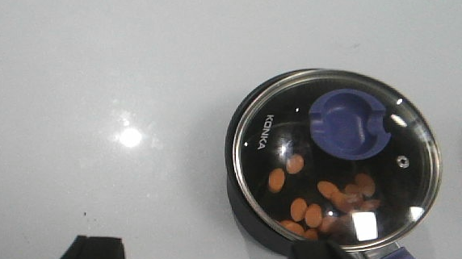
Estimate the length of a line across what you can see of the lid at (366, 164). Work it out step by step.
Physical size ≈ 17.3 cm
Opposite edges: (233, 139), (440, 178)
Size in the image = √((440 − 233)² + (178 − 139)²) = 211 px
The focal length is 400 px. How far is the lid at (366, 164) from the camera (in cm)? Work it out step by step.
Distance from the camera = focal length × physical size / size in the image = 400 × 17.3 / 211 = 32.8 cm
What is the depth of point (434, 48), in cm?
49.1
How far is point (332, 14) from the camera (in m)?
0.51
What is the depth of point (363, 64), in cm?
48.2
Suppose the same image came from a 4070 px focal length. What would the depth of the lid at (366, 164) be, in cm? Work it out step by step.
Distance from the camera = focal length × physical size / size in the image = 4070 × 17.3 / 211 = 333.7 cm
